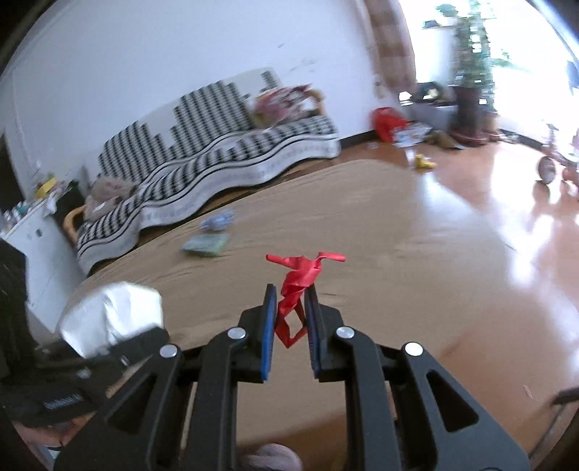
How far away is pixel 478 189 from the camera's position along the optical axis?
1039 mm

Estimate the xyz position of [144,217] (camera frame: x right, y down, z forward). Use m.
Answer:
(-0.691, -0.093, 0.888)

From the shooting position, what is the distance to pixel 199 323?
0.291 meters

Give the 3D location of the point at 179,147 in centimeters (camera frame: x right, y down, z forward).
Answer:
(-74.5, -60.2, 126.7)

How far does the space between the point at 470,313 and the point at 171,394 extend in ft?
0.946

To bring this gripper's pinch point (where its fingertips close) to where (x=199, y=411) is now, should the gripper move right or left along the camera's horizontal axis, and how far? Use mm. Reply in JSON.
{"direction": "left", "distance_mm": 24}

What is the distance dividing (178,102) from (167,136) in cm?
26.9

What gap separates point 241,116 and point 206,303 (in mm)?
1391

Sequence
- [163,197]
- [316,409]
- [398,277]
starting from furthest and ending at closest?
[163,197]
[398,277]
[316,409]

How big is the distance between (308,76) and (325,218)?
175.1cm

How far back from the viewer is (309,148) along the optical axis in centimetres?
106.5

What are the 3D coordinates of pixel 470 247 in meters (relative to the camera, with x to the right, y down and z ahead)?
(0.272, 0.015, 0.255)

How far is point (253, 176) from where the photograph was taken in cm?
102.6

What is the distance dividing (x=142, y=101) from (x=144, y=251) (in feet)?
4.514

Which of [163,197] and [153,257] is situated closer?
[153,257]

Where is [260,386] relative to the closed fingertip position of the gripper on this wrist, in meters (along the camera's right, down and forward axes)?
(-0.035, 0.126, 0.072)

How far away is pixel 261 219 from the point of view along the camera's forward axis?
47.2 centimetres

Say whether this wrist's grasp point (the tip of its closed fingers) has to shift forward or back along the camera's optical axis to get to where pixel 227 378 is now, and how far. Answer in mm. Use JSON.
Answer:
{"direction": "back", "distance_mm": 75}

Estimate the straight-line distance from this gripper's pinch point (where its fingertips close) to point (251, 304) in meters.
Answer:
0.188

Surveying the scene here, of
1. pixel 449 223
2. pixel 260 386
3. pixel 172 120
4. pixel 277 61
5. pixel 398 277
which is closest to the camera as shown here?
pixel 260 386

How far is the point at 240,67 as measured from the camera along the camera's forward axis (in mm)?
1301

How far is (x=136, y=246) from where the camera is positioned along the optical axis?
0.937 meters

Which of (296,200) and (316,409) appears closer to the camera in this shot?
(316,409)

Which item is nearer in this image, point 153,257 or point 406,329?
point 406,329

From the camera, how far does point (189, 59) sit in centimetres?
111.9

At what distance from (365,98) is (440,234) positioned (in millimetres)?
2103

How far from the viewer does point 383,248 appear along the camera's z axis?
31.2 centimetres
